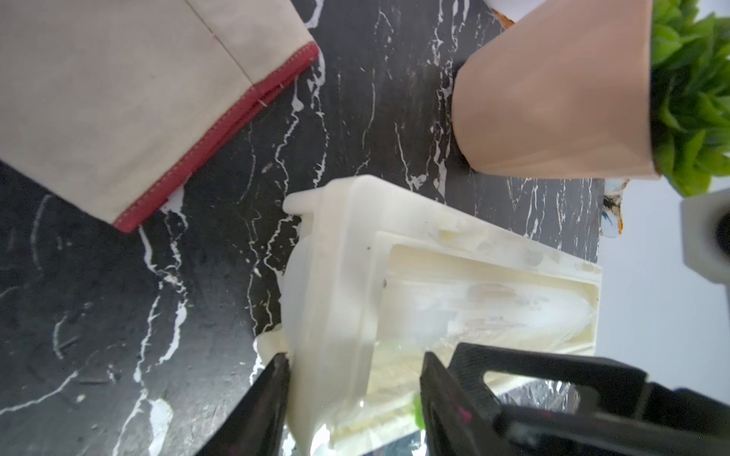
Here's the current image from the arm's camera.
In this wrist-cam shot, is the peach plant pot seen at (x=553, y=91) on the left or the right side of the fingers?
Right, judging by the image.
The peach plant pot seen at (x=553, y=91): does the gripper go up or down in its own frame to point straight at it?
In the tool frame, pointing straight at the peach plant pot seen at (x=553, y=91) requires the gripper to move up.
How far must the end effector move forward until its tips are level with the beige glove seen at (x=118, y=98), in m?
Something like 0.047 meters.
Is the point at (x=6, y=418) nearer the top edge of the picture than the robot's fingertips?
No.
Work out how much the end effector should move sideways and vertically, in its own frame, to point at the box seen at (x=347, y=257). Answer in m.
The sideways and vertical offset from the gripper's axis to the box seen at (x=347, y=257) is 0.003 meters to the left and 0.042 meters up.
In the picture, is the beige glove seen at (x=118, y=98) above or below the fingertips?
In the picture, the beige glove seen at (x=118, y=98) is above the fingertips.
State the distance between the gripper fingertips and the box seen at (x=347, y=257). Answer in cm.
The fingertips are 4.3 centimeters from the box seen at (x=347, y=257).
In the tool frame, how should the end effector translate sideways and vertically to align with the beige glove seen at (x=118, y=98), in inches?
In the gripper's frame, pointing the fingers straight at the beige glove seen at (x=118, y=98) calls for a shift of 3.7 inches to the left and 3.3 inches up.
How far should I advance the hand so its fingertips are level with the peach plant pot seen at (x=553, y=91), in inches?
4.4 inches from the fingertips.
